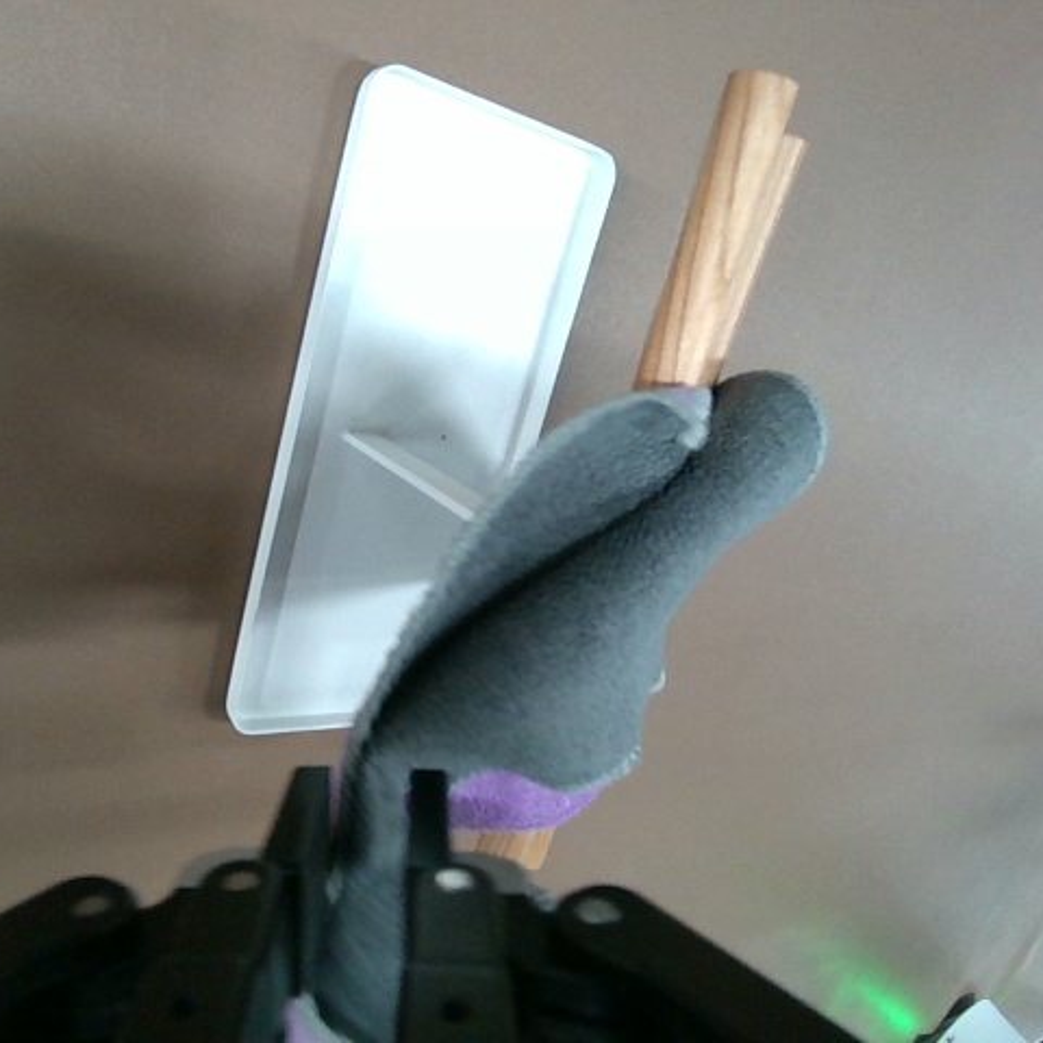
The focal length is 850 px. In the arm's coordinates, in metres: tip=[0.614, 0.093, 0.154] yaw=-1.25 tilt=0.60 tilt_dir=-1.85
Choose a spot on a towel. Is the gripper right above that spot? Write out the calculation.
Towel: pixel (613, 585)
Where the gripper would land: (168, 557)
Error right in the picture ≈ 0.053 m
Error up in the picture ≈ 0.046 m (as if seen from straight overhead; perspective puts the point's pixel below the landing spot)
Picture right, in the arm's axes = (cos(yaw), sin(yaw)) = (cos(-1.25), sin(-1.25)) = (0.315, -0.949)
Picture up, in the arm's axes = (-sin(yaw), cos(yaw)) = (0.949, 0.315)
Move = error right × picture right + error up × picture up = 0.053 × (0.315, -0.949) + 0.046 × (0.949, 0.315) = (0.060, -0.036) m
Target = tip + move = (0.614, 0.093) + (0.060, -0.036) = (0.674, 0.057) m
Distance to move = √(0.060² + (-0.036)²) = 0.070 m
Lined up (within 0.02 m)? 0.070 ≥ 0.02, so no
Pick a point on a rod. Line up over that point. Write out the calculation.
Rod: pixel (720, 220)
Where the gripper would land: (168, 557)
Error right in the picture ≈ 0.104 m
Error up in the picture ≈ 0.111 m
Picture right, in the arm's axes = (cos(yaw), sin(yaw)) = (cos(-1.25), sin(-1.25)) = (0.315, -0.949)
Picture up, in the arm's axes = (-sin(yaw), cos(yaw)) = (0.949, 0.315)
Move = error right × picture right + error up × picture up = 0.104 × (0.315, -0.949) + 0.111 × (0.949, 0.315) = (0.138, -0.064) m
Target = tip + move = (0.614, 0.093) + (0.138, -0.064) = (0.752, 0.029) m
Distance to move = √(0.138² + (-0.064)²) = 0.152 m
Lined up before the move (within 0.02 m)? 0.152 ≥ 0.02, so no
